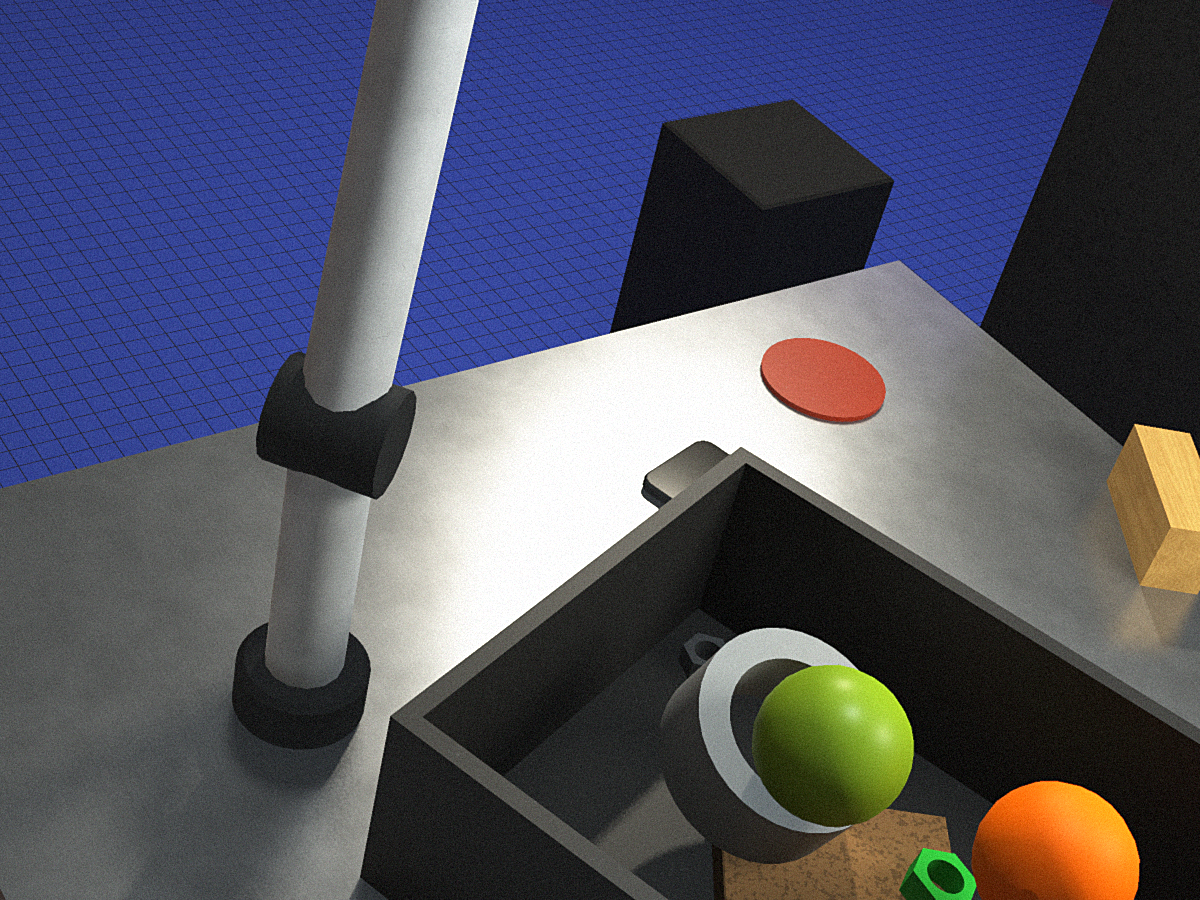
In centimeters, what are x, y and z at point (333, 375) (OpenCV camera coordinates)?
(-12.1, -3.4, 82.6)

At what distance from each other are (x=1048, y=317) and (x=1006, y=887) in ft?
2.714

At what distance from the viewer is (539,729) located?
0.975m

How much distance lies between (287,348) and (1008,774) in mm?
1700

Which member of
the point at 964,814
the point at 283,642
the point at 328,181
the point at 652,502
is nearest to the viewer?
the point at 283,642

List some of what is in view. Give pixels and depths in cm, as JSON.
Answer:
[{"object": "nut", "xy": [940, 874], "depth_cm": 93.5}]

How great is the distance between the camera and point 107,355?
2.448 meters

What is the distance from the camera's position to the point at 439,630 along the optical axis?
1045 millimetres

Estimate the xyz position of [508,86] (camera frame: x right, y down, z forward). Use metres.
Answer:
(-0.164, -0.652, 3.251)

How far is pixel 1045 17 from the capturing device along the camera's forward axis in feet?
13.060

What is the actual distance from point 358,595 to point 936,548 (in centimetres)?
38.8

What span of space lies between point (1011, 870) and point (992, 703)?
17.6cm

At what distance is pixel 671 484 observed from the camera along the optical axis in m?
1.176

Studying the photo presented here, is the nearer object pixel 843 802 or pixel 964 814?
pixel 843 802

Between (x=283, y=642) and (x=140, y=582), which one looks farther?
(x=140, y=582)

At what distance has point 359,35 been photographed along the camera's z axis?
3286mm

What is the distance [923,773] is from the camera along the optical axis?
103.0cm

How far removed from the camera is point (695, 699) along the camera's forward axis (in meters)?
0.905
